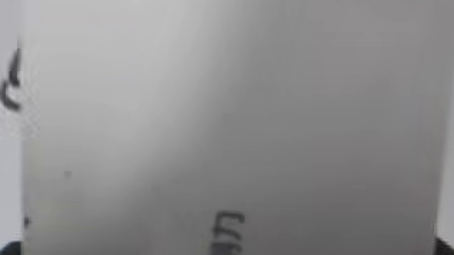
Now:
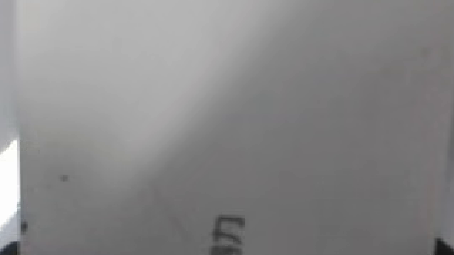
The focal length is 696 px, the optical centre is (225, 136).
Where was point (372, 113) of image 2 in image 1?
out of view
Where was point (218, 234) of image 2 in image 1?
moved
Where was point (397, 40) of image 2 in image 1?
out of view
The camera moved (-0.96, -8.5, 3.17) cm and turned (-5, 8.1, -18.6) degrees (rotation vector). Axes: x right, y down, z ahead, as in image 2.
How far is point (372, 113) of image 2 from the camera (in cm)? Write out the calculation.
In image 1: out of view, so can't triangulate
Depth ≈ 9.7 cm
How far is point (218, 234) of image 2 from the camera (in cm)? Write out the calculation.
In image 1: it moved, so can't triangulate
Depth ≈ 9.8 cm
